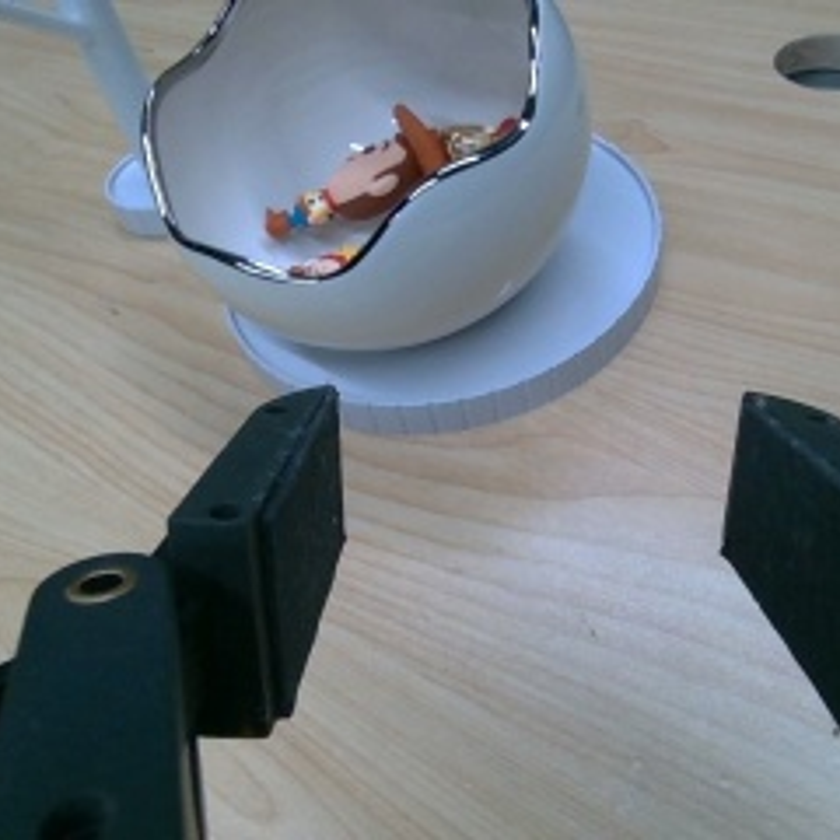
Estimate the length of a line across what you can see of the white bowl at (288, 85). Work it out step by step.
True span ≈ 13.0 cm
Opposite edges: (152, 175), (582, 175)
Span in pixels = 582 − 152 = 430 px
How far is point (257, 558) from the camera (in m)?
0.071
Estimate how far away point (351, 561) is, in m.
0.228
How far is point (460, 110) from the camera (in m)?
0.281
